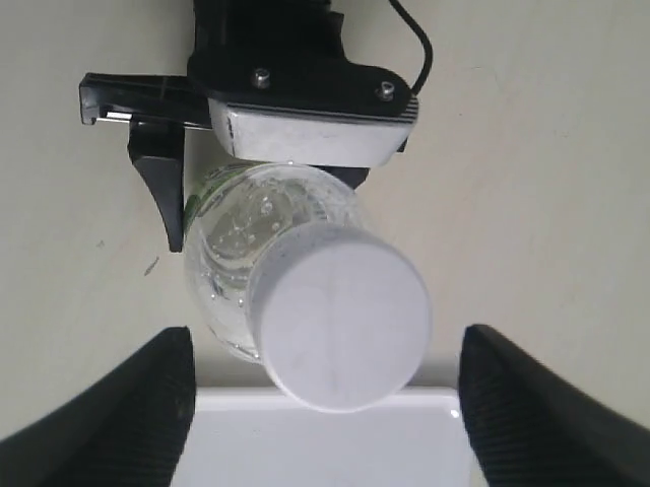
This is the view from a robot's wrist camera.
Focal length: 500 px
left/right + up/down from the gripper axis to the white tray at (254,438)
left by 47mm, down by 186mm

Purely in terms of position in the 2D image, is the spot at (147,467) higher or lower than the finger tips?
lower

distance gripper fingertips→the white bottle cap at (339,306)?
20mm

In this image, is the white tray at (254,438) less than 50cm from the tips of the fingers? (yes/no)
yes

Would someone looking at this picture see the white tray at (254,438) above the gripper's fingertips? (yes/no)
no

